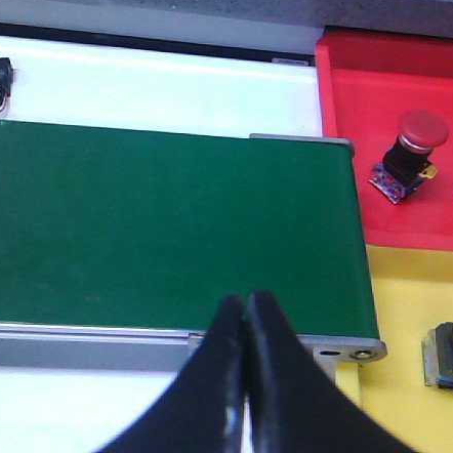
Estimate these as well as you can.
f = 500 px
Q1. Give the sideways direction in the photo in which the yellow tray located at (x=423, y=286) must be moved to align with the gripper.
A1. Left.

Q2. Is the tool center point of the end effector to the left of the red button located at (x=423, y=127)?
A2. Yes.

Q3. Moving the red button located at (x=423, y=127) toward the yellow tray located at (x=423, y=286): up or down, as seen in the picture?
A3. Down.

